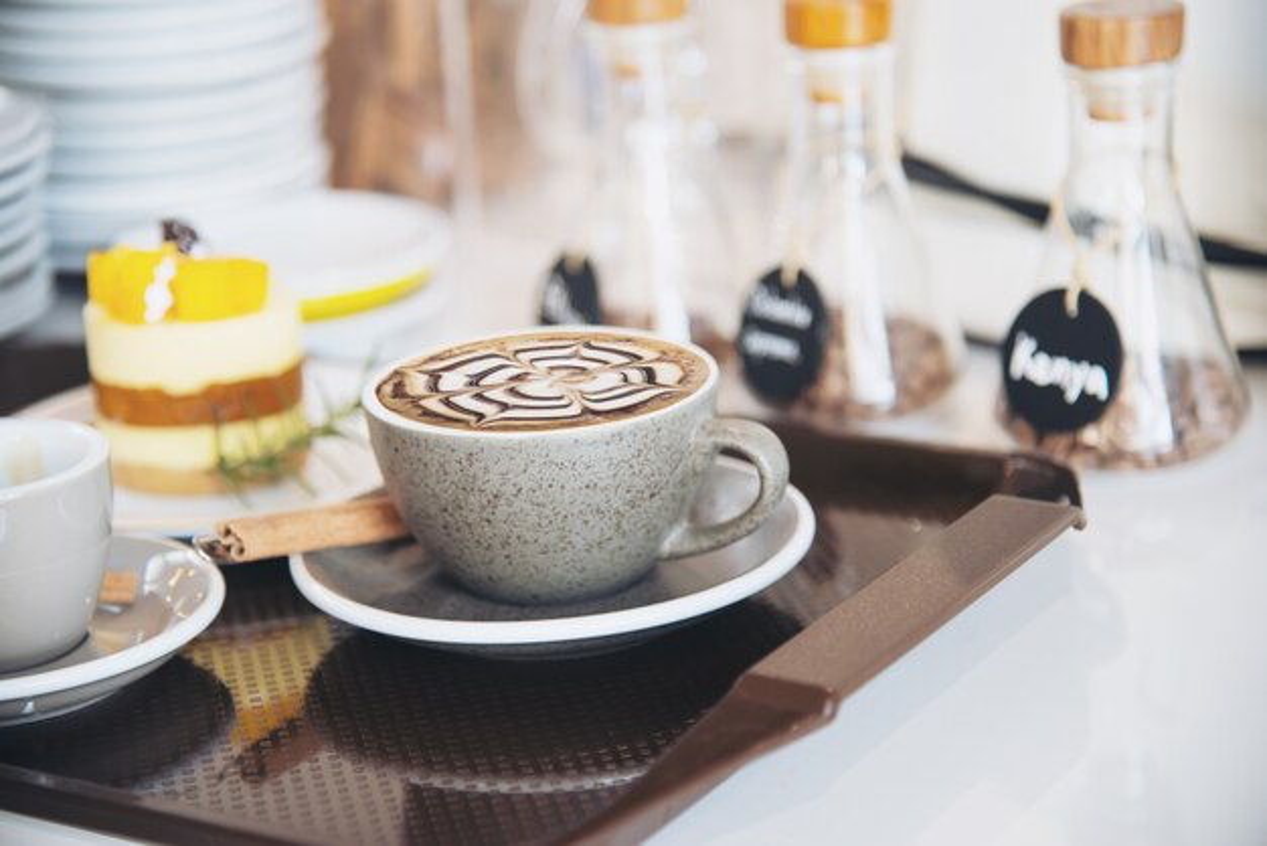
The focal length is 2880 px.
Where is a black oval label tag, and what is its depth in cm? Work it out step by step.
Position in the image: (1061, 363)
Edge pixels: (1053, 432), (1067, 292)
Apparent size = sqrt((1067 - 1053)^2 + (432 - 292)^2) = 141 px
Actual size: about 5.1 cm
Distance from the camera = focal length * actual size / apparent size = 2880 * 5.1 / 141 = 104.2 cm
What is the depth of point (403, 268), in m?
1.24
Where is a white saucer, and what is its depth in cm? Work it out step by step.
Position in the image: (573, 626)
Edge pixels: (322, 610), (804, 553)
Apparent size = sqrt((804 - 322)^2 + (610 - 553)^2) = 485 px
Actual size: about 14.9 cm
Distance from the camera = focal length * actual size / apparent size = 2880 * 14.9 / 485 = 88.5 cm
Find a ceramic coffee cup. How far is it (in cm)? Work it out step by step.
Position in the image: (561, 458)
Edge pixels: (375, 450), (784, 466)
Apparent size = sqrt((784 - 375)^2 + (466 - 450)^2) = 409 px
Actual size: about 12.4 cm
Distance from the camera = focal length * actual size / apparent size = 2880 * 12.4 / 409 = 87.3 cm
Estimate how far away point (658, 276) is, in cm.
115.5
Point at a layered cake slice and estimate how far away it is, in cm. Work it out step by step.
Position in the image: (193, 367)
Edge pixels: (146, 251), (235, 482)
Apparent size = sqrt((235 - 146)^2 + (482 - 251)^2) = 248 px
Actual size: about 8.8 cm
Distance from the camera = focal length * actual size / apparent size = 2880 * 8.8 / 248 = 102.2 cm
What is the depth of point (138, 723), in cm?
85.0
